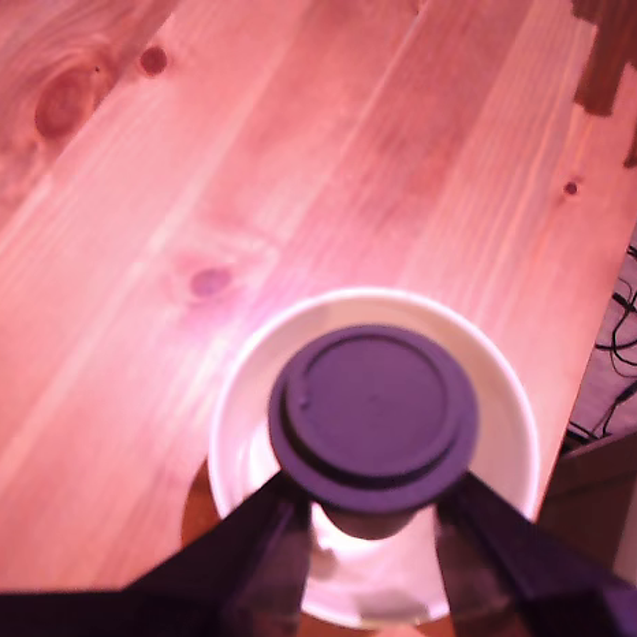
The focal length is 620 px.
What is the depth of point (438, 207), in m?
0.266
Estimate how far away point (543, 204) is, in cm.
27.7
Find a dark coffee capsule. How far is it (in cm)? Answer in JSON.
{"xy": [372, 418], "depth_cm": 10.2}
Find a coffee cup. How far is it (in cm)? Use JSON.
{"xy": [375, 453], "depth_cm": 9.9}
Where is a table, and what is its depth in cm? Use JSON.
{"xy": [108, 274], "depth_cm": 23.1}
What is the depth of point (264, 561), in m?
0.092
